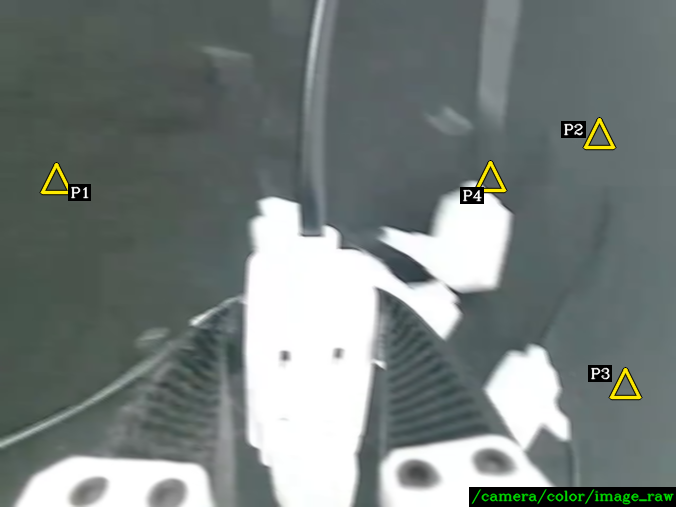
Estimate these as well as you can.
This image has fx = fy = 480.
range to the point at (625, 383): 33.8 centimeters
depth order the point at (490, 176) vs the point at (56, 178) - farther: the point at (490, 176)
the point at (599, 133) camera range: 32.0 centimeters
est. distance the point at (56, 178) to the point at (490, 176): 23.4 centimeters
